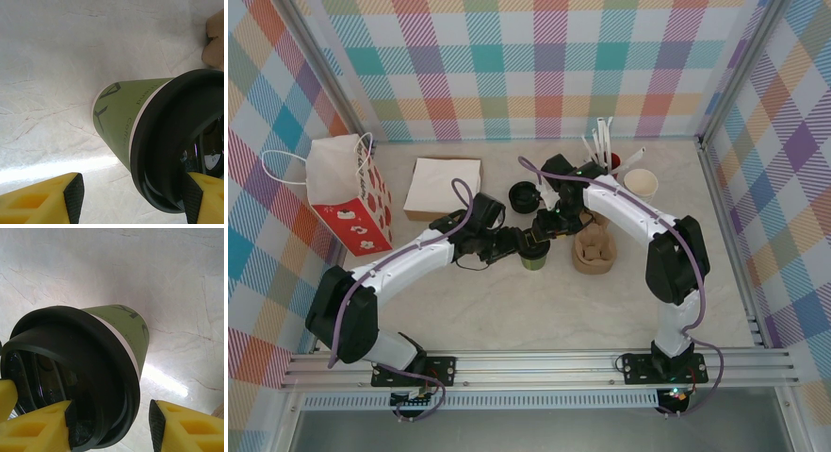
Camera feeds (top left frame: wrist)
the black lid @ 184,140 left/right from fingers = Right: 2.4 centimeters
